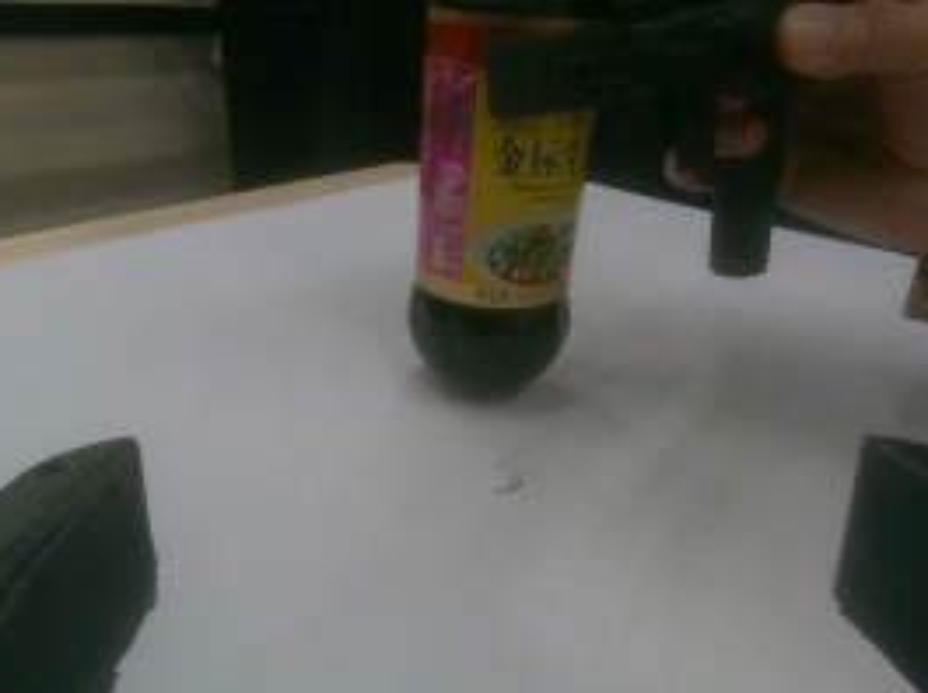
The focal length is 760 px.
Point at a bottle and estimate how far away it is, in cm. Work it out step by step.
Position in the image: (499, 166)
Edge pixels: (421, 189), (578, 198)
Size in pixels = √((578 - 421)² + (198 - 189)²) = 157 px
Actual size ≈ 5.7 cm
Depth = focal length × actual size / size in pixels = 760 × 5.7 / 157 = 27.6 cm
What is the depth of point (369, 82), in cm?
124.9
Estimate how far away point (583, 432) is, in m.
0.298
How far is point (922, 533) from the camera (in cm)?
7.8
